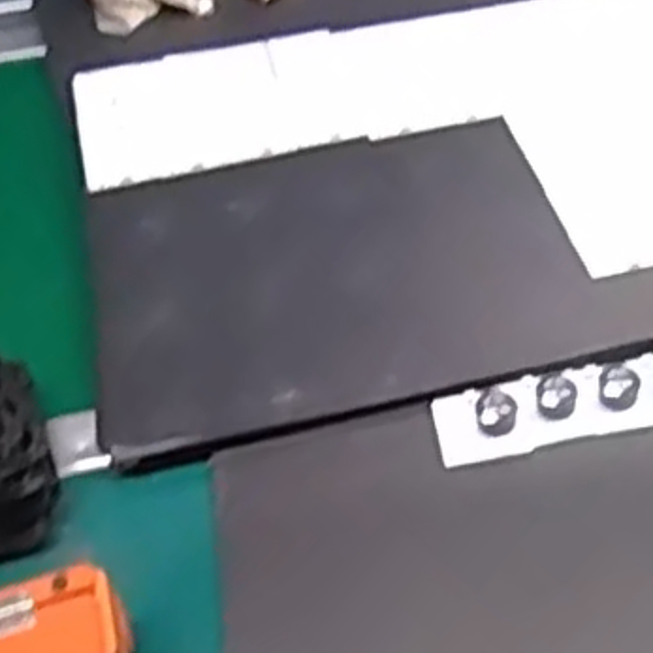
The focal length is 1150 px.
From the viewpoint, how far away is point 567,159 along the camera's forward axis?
754 mm

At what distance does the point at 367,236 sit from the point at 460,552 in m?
0.235

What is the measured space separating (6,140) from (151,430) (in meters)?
0.475

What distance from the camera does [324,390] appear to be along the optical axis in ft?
2.064

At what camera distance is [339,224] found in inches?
28.38

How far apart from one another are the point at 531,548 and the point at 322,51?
1.488 ft

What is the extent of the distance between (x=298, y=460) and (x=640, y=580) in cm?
19.3

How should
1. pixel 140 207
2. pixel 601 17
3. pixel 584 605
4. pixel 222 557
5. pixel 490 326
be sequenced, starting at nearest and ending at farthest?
1. pixel 584 605
2. pixel 222 557
3. pixel 490 326
4. pixel 140 207
5. pixel 601 17

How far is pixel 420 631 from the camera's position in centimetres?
52.3

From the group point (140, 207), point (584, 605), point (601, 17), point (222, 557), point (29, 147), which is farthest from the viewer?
point (29, 147)

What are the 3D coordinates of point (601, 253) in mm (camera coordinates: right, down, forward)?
(165, -44, 679)

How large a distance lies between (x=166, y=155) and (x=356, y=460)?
0.286m

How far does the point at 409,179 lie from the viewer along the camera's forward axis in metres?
0.751

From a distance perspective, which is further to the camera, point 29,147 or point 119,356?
point 29,147

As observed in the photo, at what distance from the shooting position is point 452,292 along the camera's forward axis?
2.201 feet

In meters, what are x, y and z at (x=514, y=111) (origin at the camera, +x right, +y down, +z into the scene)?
(0.130, -0.148, 0.791)

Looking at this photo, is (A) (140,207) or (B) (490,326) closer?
(B) (490,326)

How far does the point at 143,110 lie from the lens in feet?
2.695

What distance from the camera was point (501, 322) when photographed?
65.1cm

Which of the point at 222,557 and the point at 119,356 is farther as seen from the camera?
the point at 119,356

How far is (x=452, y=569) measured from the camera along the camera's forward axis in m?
0.542

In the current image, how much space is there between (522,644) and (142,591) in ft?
0.622

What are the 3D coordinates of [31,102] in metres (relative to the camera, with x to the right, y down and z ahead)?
(-0.250, -0.190, 1.013)
